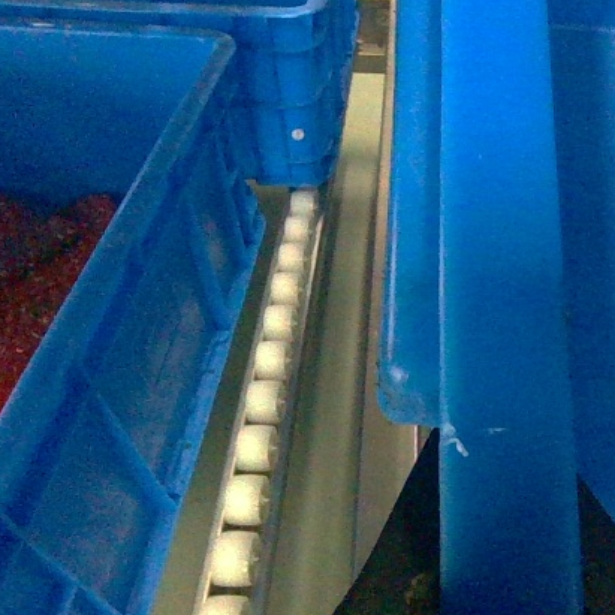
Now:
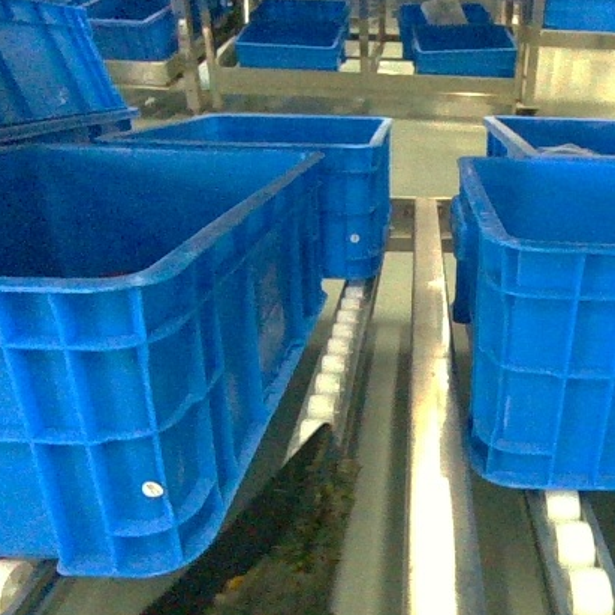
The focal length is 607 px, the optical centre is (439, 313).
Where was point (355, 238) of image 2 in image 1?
[298, 135]
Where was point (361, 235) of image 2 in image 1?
[306, 130]
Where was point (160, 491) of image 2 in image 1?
out of view
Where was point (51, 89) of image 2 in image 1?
out of view
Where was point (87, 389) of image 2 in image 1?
out of view
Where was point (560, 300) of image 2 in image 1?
hidden
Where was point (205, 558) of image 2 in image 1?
on the gripper
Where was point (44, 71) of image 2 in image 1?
out of view
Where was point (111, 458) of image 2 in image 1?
out of view
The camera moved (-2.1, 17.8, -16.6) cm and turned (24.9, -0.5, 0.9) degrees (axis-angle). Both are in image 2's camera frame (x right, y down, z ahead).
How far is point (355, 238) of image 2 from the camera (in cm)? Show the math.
Match in image 1: (298, 135)
Lens distortion: small
With the camera's turn undone = (298, 135) rotated by (-24.9, 0.5, -0.9) degrees = (307, 407)
Shift in y = 407 - 238 = 169 px
Pixels from centre = 407 - 313 = 94 px
Depth = (focal length × move down - pixels from centre × move ahead) / shift = (607 × 17.8 - 94 × (-16.6)) / 169 = (10804.6 - (-1560.4)) / 169 = 12365 / 169 = 73.2 cm
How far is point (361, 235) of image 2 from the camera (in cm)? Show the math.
Match in image 1: (306, 130)
Lens distortion: small
With the camera's turn undone = (306, 130) rotated by (-24.9, 0.5, -0.9) degrees = (315, 402)
Shift in y = 402 - 235 = 167 px
Pixels from centre = 402 - 313 = 89 px
Depth = (focal length × move down - pixels from centre × move ahead) / shift = (607 × 17.8 - 89 × (-16.6)) / 167 = (10804.6 - (-1477.4)) / 167 = 12282 / 167 = 73.5 cm
